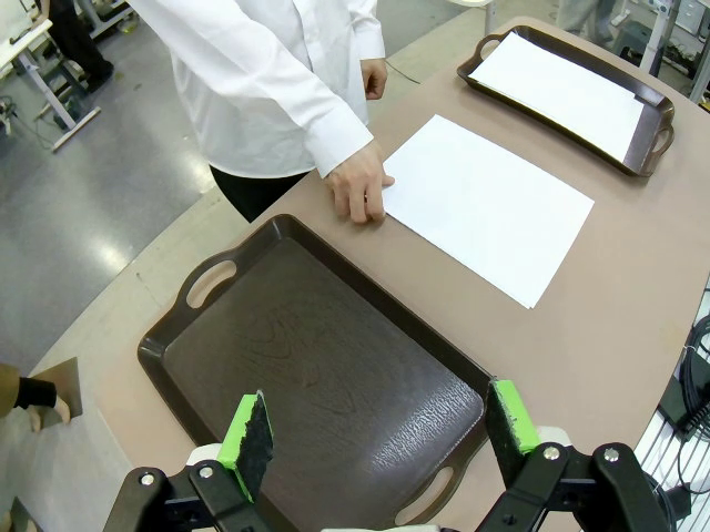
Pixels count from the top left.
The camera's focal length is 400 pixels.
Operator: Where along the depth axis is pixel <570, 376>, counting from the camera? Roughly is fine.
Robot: 0.42 m
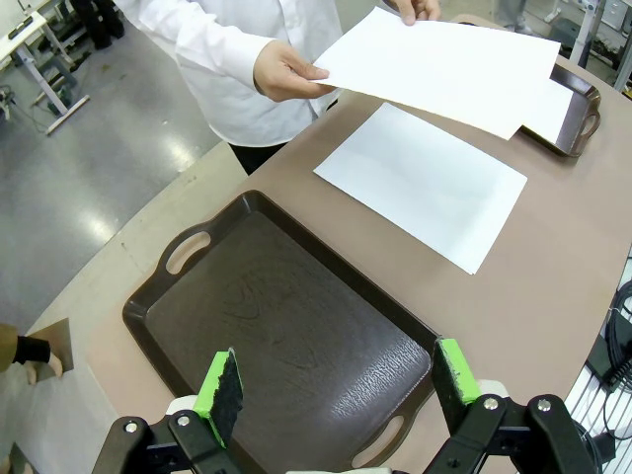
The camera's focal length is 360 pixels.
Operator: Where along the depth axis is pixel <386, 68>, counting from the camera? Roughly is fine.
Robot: 0.39 m
